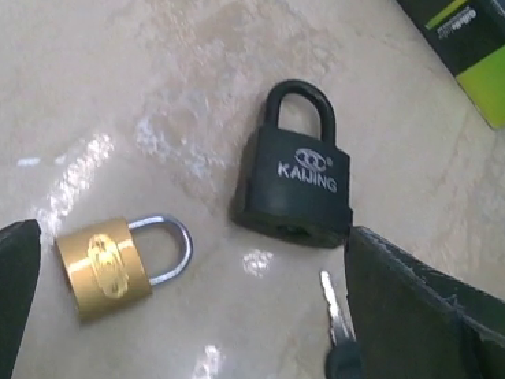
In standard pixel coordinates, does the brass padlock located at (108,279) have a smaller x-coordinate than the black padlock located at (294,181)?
yes

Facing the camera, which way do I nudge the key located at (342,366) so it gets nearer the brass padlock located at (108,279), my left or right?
right

